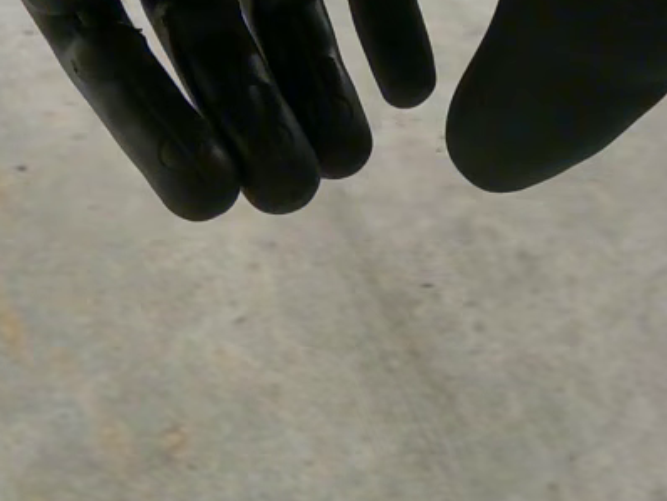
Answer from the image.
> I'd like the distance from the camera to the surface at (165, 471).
69.3 cm.
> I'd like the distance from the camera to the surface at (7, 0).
73.4 cm.
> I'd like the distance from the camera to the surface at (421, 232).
77.8 cm.
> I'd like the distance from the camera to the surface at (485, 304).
77.9 cm.
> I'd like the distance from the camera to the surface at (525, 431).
76.4 cm.
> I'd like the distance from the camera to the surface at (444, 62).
81.7 cm.
